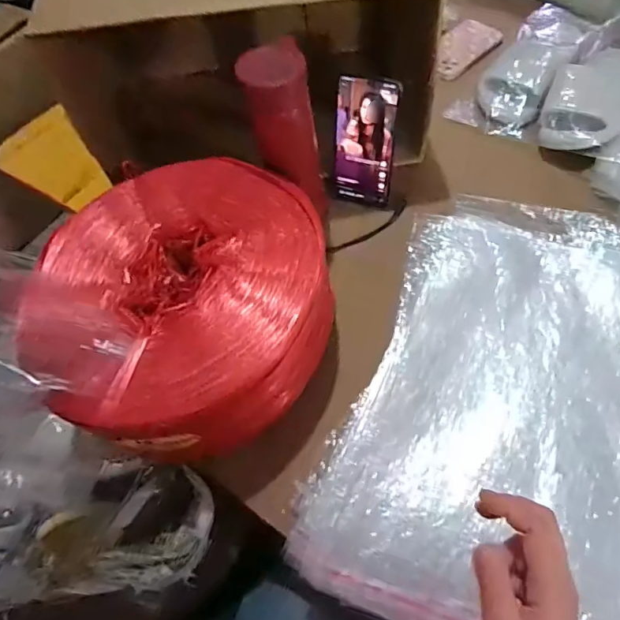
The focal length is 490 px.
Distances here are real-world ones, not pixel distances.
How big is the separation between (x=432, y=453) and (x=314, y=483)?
112 millimetres

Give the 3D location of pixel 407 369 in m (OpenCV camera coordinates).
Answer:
(0.099, 0.058, 0.489)

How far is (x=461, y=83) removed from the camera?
74.7 cm

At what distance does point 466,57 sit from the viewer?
30.68 inches

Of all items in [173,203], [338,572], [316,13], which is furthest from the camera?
[316,13]

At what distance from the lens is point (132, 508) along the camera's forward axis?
535 millimetres

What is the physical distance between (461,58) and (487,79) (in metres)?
0.093

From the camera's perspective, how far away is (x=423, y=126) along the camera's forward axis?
63.3 cm

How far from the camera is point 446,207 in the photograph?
63.2cm

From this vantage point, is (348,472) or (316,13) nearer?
(348,472)

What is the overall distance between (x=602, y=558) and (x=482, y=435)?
13.4 cm

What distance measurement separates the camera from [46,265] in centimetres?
50.4

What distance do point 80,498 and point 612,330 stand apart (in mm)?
600

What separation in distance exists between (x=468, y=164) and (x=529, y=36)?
0.280 m

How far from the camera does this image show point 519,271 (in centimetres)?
52.1

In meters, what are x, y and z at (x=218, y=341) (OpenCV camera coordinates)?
(-0.074, 0.025, 0.439)

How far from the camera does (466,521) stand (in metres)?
0.421

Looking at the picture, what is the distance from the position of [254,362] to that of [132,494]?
217mm

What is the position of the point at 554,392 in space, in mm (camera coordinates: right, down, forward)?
(242, 81, 463)

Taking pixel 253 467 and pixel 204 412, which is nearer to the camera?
pixel 204 412

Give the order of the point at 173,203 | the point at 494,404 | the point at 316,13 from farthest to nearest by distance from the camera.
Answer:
the point at 316,13 > the point at 173,203 > the point at 494,404

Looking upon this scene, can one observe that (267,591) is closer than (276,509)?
No

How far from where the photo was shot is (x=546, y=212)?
1.972 feet
